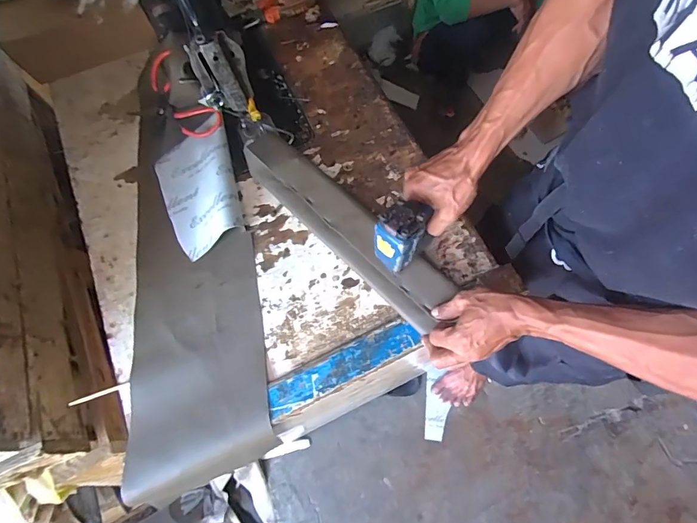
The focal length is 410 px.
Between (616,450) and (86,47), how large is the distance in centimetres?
154.9

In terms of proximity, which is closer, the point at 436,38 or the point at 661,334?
the point at 661,334

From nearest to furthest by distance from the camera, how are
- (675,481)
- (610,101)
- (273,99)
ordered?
(610,101) < (273,99) < (675,481)

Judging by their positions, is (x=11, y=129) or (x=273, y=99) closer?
(x=273, y=99)

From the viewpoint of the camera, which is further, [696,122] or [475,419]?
[475,419]

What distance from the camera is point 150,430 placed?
0.580m

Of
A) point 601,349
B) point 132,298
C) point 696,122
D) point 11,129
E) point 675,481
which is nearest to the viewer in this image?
point 696,122

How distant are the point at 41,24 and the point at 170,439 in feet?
2.412

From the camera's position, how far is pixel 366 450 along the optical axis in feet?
3.879

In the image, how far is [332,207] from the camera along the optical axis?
64.7cm

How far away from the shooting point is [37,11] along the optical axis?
2.428 feet

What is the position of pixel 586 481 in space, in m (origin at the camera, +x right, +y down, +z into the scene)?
(0.627, 0.574, 1.077)

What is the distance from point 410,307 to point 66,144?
2.253ft

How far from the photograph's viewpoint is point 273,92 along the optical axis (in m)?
0.765

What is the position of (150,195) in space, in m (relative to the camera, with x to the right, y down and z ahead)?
(-0.340, -0.116, 0.725)

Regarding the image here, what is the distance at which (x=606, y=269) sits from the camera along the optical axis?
384 millimetres

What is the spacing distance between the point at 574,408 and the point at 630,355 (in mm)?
923

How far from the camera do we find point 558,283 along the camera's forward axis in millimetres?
560

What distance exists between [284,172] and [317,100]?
174 millimetres

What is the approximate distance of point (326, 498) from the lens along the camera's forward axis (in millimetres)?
1145

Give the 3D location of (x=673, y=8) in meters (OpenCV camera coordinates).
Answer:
(0.177, -0.138, 0.210)

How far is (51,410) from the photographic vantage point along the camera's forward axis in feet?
2.226

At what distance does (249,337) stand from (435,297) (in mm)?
280
